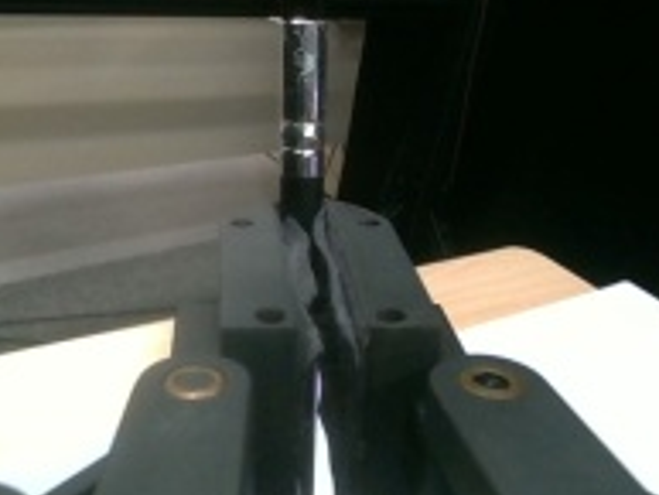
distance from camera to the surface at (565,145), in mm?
1331 mm from the camera.
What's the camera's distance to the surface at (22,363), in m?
0.442 m.
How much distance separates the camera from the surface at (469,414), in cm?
About 7.0 cm from the camera.
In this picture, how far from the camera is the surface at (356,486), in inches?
3.3 in or so.
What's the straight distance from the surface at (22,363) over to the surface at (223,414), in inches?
Approximately 16.6 in.
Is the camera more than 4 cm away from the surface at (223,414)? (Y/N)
Y
